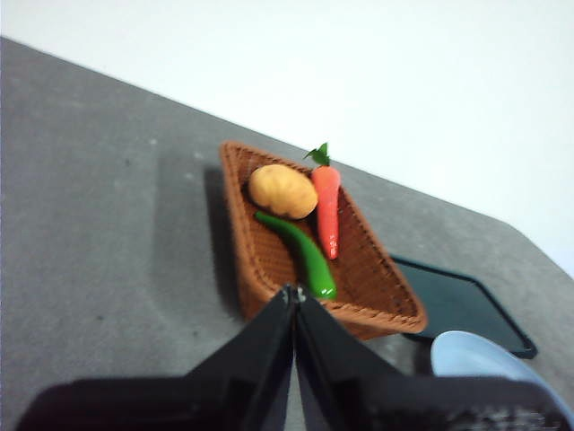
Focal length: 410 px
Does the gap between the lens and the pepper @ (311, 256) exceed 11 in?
Yep
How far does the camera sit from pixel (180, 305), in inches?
13.6 in
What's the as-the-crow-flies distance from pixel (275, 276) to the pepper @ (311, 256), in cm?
4.4 cm
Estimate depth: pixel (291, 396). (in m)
0.325 m
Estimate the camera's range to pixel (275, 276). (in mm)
425 mm
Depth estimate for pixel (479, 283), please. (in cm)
68.9 cm
